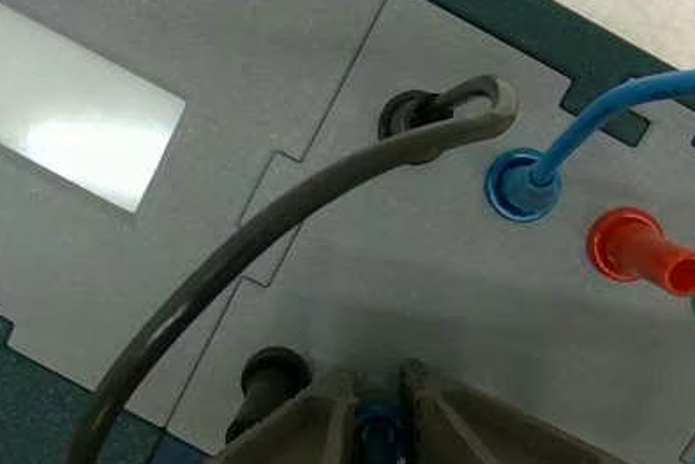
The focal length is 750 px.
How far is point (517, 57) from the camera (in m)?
0.136
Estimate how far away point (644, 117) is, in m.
0.136
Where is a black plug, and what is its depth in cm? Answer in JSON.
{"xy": [272, 371], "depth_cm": 14.2}
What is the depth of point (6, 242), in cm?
14.9
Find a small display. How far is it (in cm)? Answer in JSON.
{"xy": [50, 99], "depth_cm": 14.4}
